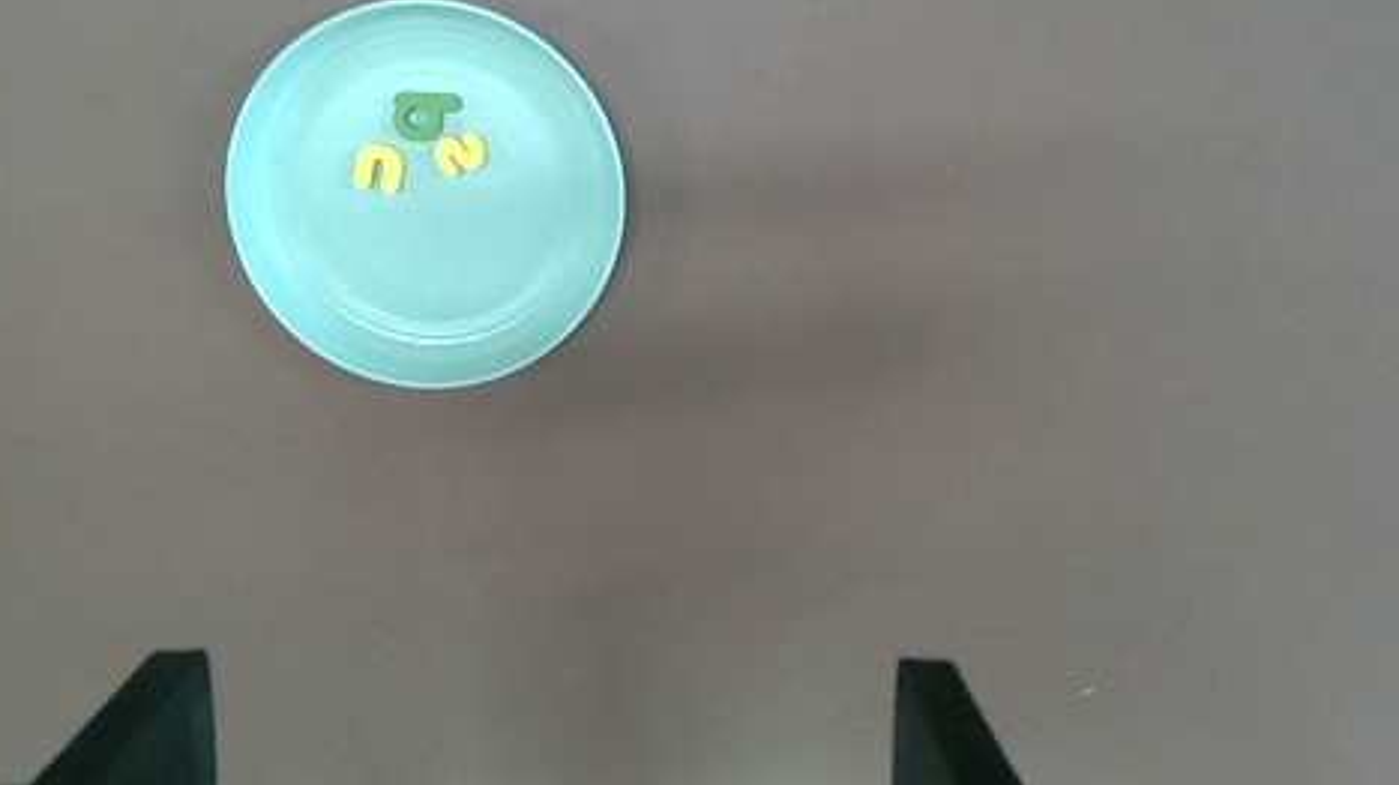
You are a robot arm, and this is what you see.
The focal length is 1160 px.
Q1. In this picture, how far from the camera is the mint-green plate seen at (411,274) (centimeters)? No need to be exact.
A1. About 61 centimeters.

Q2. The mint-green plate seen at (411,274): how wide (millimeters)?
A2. Looks like 199 millimeters.

